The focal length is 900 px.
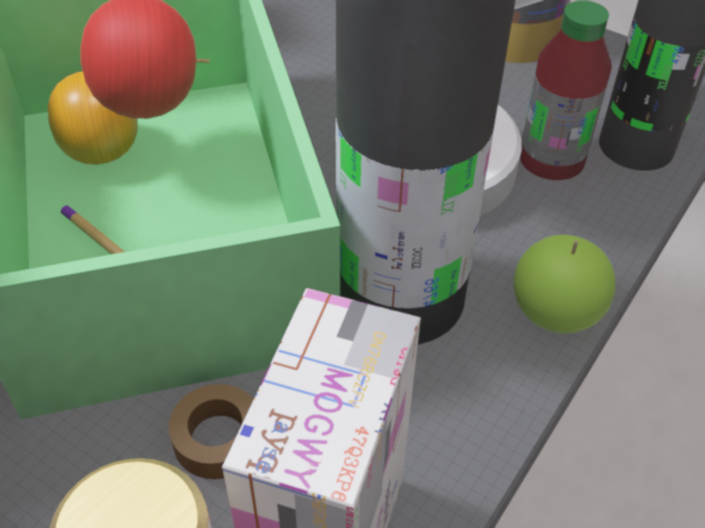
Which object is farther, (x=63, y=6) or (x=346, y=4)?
(x=63, y=6)

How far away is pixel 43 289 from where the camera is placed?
467mm

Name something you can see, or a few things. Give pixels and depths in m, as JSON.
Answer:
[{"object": "bottle", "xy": [567, 94], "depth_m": 0.630}, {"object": "box", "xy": [327, 421], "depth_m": 0.367}]

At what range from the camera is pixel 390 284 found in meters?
0.539

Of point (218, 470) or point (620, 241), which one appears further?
point (620, 241)

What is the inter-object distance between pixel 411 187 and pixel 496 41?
0.297ft

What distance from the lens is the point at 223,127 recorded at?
28.46 inches

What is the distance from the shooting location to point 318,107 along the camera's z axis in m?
0.745

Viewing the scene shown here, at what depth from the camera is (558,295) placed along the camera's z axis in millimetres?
552

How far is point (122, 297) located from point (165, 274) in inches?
1.10

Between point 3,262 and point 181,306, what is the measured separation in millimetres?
120

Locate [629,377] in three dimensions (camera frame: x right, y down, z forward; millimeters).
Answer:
(433, 177, 1400)

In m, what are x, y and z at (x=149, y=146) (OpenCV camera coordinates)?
(-0.160, -0.093, 0.706)

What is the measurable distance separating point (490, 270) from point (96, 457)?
28.9cm

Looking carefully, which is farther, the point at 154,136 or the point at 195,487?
the point at 154,136

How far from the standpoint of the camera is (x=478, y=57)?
0.423 meters

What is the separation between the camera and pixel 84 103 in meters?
0.640

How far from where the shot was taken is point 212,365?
55.4 cm
